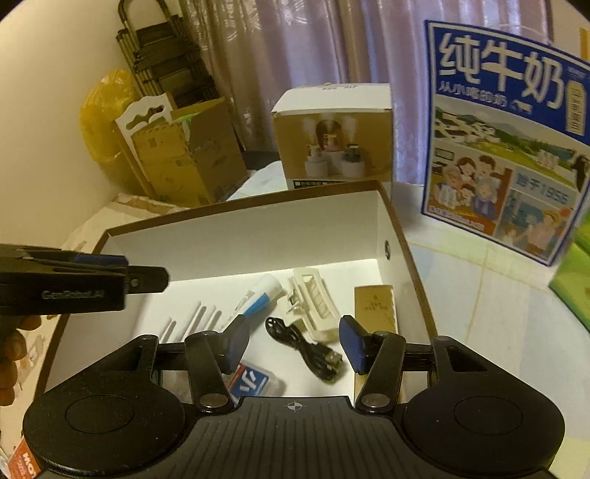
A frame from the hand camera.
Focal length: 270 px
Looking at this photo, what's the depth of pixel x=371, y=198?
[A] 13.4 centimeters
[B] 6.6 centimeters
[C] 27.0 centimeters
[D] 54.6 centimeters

C

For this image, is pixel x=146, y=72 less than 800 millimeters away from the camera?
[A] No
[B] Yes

A

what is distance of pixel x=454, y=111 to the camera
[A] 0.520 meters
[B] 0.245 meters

B

